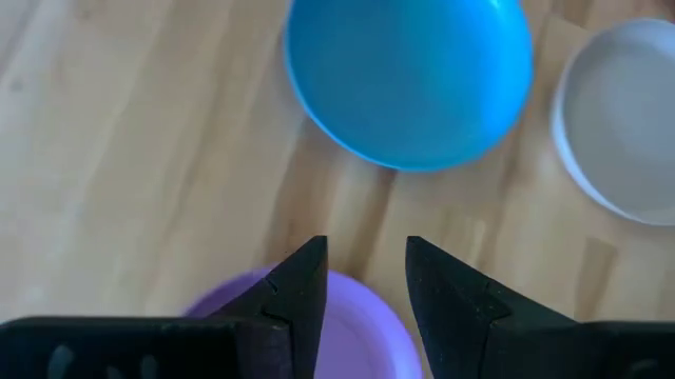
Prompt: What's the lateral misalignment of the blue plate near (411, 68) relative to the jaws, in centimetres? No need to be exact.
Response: right: 5

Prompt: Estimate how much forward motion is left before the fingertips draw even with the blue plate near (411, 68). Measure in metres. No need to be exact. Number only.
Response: 0.21

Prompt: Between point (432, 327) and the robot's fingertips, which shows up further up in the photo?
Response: the robot's fingertips

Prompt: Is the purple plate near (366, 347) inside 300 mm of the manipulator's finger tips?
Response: yes

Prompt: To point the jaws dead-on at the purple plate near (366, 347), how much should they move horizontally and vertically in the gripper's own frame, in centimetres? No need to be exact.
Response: right: 1, down: 15

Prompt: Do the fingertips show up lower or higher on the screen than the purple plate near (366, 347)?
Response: higher

